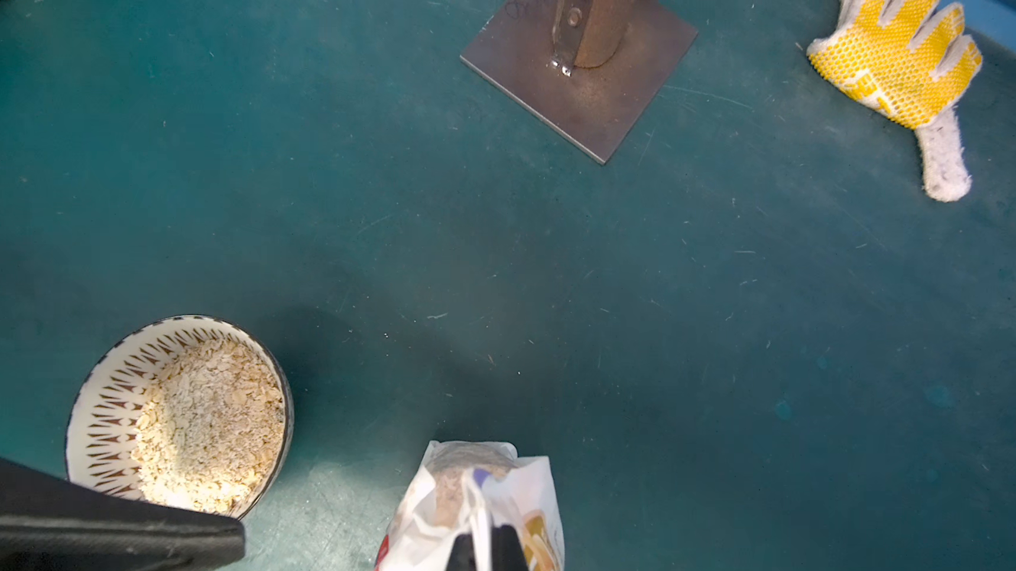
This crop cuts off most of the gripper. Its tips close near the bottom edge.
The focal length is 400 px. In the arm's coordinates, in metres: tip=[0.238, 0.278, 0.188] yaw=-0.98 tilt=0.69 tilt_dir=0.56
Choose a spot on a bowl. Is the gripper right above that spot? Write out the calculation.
Bowl: pixel (112, 392)
Spot straight below the gripper: (461, 483)
Error right in the picture ≈ -0.198 m
Error up in the picture ≈ 0.048 m
Picture right, in the arm's axes = (cos(yaw), sin(yaw)) = (cos(-0.98), sin(-0.98)) = (0.557, -0.830)
Picture up, in the arm's axes = (-sin(yaw), cos(yaw)) = (0.830, 0.557)
Move = error right · picture right + error up · picture up = -0.198 · (0.557, -0.830) + 0.048 · (0.830, 0.557) = (-0.070, 0.191) m
Goal = tip + move = (0.238, 0.278) + (-0.070, 0.191) = (0.168, 0.469) m
Length of the move = √((-0.070)² + 0.191²) = 0.203 m
Lined up (within 0.02 m)? 0.203 ≥ 0.02, so no
